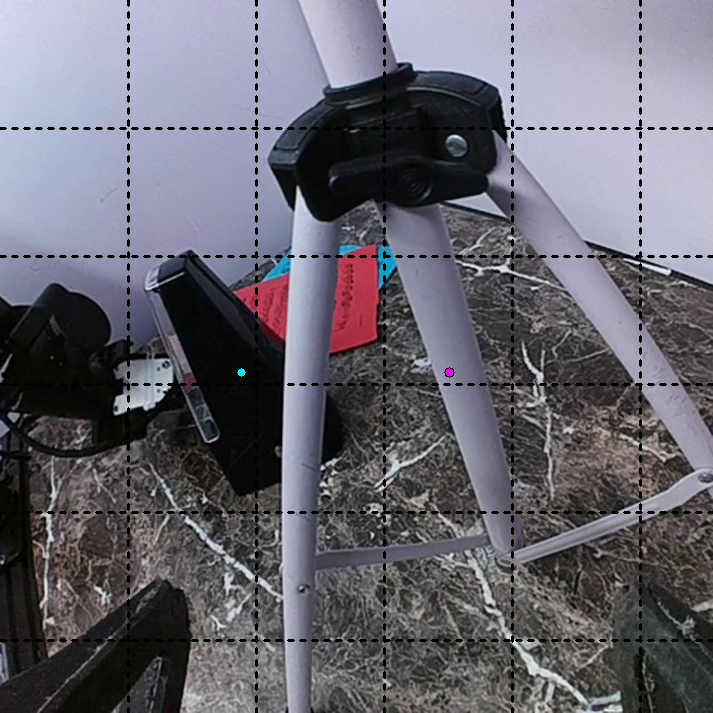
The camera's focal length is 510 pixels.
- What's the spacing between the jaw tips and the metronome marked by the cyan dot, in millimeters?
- 308 millimetres
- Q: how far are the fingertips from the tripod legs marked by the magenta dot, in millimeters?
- 103 millimetres
